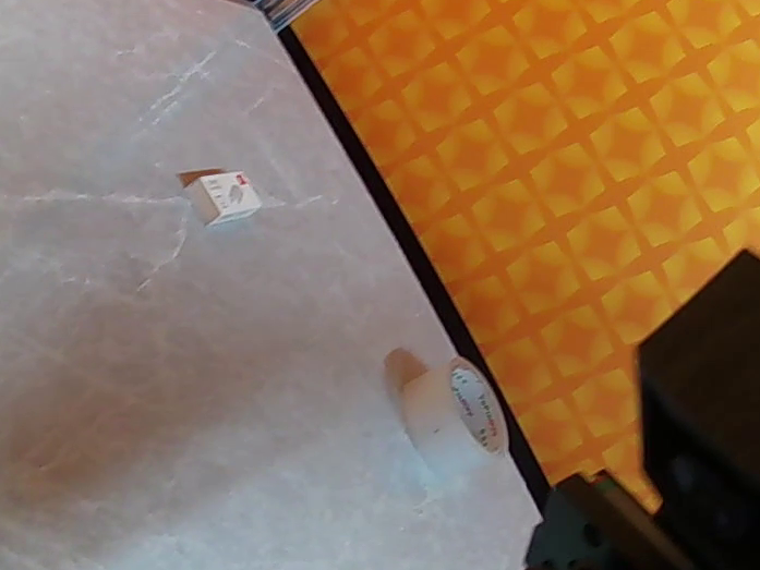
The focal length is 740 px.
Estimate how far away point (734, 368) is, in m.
0.10
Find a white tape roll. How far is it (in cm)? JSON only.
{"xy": [450, 410], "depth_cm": 55.0}
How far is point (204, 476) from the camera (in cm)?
37.5
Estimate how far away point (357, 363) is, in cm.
55.3
